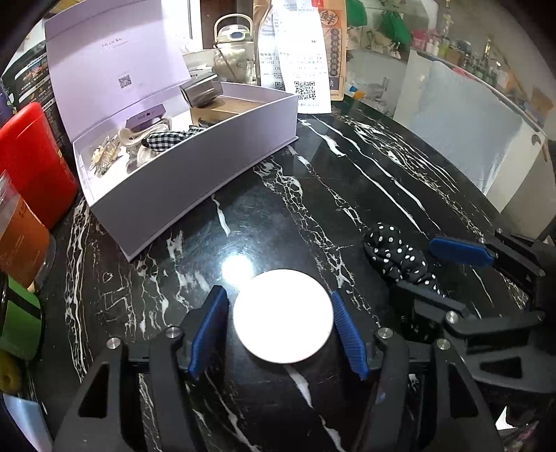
**Question:** Depth of the metal tin at (202, 91) from the viewer? Report lengths in centimetres. Round it. Write numbers in words.
**Answer:** Nineteen centimetres

**Question:** I want to know how far the round white flat-topped container at (282, 315) is from the camera. Report lengths in centimetres. Round it. Write numbers in words.
**Answer:** Ten centimetres

**Question:** Given the black white-veined marble tabletop at (348, 181) and the open lilac cardboard box at (195, 167), return the one closer to the camera.
**Answer:** The open lilac cardboard box

**Question:** how far apart the metal tin at (202, 91) and the scrunchie at (396, 256)
Report lengths in centimetres. Round it. Write numbers in words.
**Answer:** Twenty-five centimetres

**Question:** how far away is the scrunchie at (396, 256) from the camera in this shot
Report lengths in centimetres. Round it. Write numbers in words.
**Answer:** Twelve centimetres

**Question:** What's the range from the camera to the point at (254, 178)? Report lengths in centimetres. Round it. Write numbers in words.
**Answer:** Nineteen centimetres

**Question:** The point at (344, 353) is it farther from camera than the point at (159, 186)? Answer yes or no.
**Answer:** No

**Question:** How far back from the lens is the point at (330, 164)? Report lengths in centimetres. Round it. Write numbers in words.
**Answer:** Twenty-one centimetres

